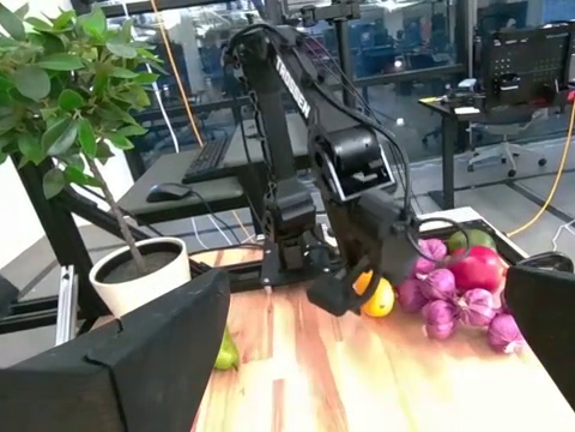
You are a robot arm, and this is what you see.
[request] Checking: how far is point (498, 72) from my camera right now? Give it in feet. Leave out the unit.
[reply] 7
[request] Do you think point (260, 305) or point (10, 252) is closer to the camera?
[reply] point (260, 305)
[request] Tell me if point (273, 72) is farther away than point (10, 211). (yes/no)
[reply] no
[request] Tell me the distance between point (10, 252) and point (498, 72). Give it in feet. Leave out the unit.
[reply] 12
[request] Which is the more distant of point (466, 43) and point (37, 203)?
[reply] point (466, 43)
